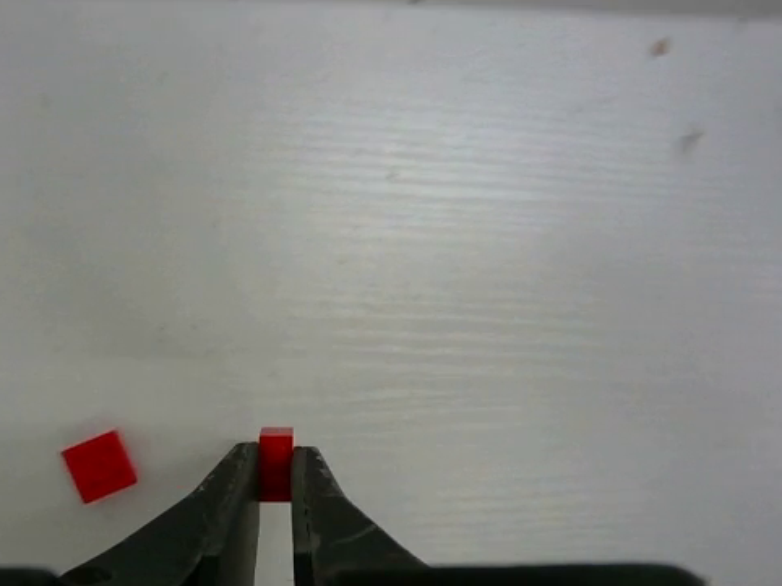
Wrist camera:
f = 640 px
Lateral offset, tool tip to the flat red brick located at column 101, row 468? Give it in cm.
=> About 5.1 cm to the left.
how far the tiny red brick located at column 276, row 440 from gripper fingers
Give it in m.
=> Around 0.006 m to the tiny red brick located at column 276, row 440.
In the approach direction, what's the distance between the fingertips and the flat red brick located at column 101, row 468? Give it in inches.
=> 0.5 in in the pointing direction.
